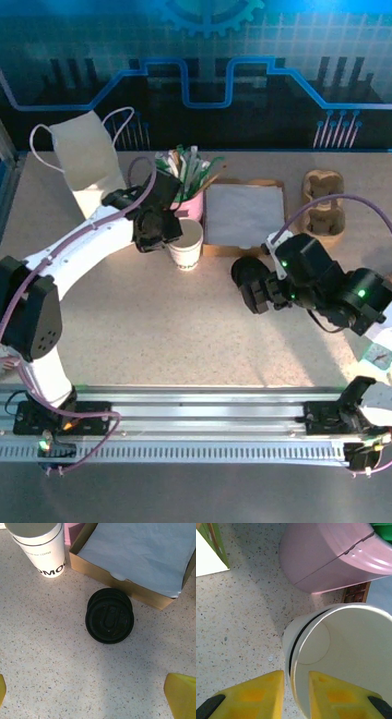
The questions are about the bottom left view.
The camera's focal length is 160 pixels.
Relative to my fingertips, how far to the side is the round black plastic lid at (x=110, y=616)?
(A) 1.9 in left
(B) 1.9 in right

(B) 1.9 in right

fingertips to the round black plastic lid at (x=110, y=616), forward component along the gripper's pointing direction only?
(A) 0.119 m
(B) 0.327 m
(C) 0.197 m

(C) 0.197 m

